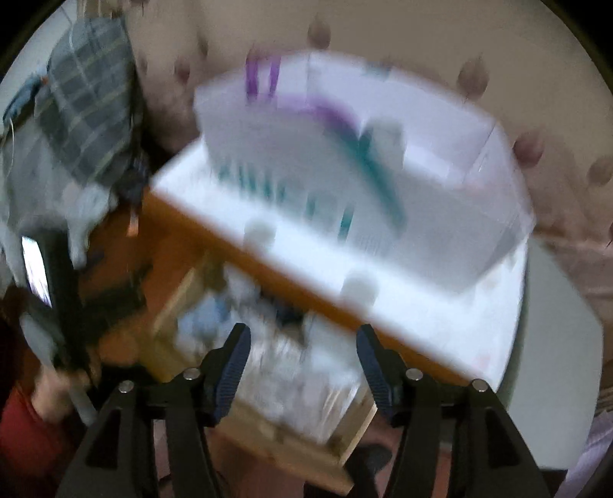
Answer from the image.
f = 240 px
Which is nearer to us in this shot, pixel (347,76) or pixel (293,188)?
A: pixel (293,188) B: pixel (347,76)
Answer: A
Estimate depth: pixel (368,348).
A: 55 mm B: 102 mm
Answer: B
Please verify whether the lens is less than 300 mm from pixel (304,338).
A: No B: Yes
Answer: A
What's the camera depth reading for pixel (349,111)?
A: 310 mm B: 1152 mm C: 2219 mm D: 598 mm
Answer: A
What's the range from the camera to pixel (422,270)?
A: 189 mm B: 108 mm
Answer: A
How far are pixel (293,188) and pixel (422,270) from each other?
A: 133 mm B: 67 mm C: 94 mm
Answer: A
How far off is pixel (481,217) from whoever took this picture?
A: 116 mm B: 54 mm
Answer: A
